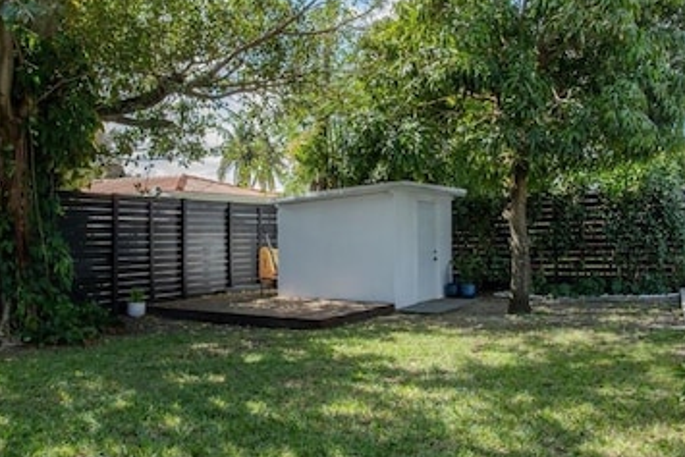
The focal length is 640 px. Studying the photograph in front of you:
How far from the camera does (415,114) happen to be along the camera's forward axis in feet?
33.1

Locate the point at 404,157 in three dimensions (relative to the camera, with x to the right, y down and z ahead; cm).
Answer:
(103, -119, 1050)

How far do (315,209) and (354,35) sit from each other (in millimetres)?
3270

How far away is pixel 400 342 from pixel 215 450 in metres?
4.04

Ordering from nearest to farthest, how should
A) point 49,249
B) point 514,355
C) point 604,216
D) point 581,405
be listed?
1. point 581,405
2. point 514,355
3. point 49,249
4. point 604,216

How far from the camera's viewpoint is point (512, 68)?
8394 millimetres

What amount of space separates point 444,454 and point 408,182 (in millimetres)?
7189

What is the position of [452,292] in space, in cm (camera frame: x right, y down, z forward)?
(218, 124, 1260)

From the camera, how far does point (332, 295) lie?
38.8ft

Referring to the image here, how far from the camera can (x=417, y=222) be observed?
11533mm

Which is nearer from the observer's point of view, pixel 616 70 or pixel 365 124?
pixel 616 70

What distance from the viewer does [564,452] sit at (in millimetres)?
3898

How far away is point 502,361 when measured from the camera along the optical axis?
655cm

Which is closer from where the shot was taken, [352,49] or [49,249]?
[49,249]

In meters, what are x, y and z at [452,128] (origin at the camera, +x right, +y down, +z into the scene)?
(1.73, -1.58, 9.87)

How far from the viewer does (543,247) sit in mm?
12910

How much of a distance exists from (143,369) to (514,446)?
3970mm

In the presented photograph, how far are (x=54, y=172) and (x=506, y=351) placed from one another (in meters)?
6.17

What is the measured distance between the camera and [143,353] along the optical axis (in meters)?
7.42

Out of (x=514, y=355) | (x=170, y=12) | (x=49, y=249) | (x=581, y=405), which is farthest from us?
(x=170, y=12)

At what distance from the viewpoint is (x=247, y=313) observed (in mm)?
9975

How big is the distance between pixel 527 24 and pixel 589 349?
441 centimetres

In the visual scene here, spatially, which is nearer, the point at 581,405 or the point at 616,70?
the point at 581,405
